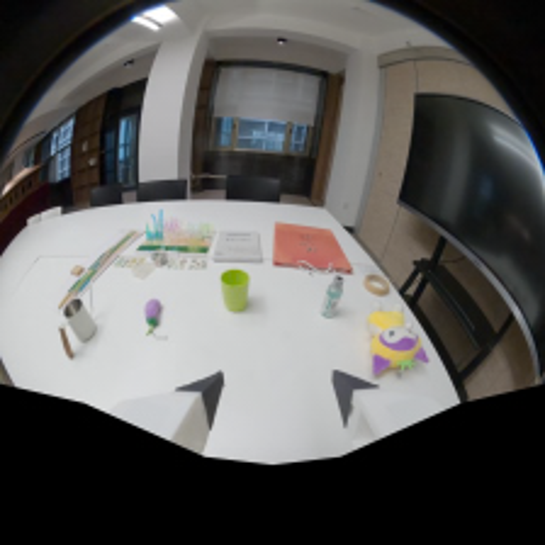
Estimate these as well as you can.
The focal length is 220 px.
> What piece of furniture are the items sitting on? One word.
Table
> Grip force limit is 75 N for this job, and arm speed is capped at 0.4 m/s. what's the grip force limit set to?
The grip force limit is 75 N.
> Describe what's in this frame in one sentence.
A fisheye view of a white table with a green cup, a small bottle, a plush toy, a purple keychain-like item, a roll of tape and some books or folders, with a big black screen on the right and two gripper jaws at the bottom.
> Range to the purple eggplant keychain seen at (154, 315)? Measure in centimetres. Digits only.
45.3
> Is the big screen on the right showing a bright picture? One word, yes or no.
No
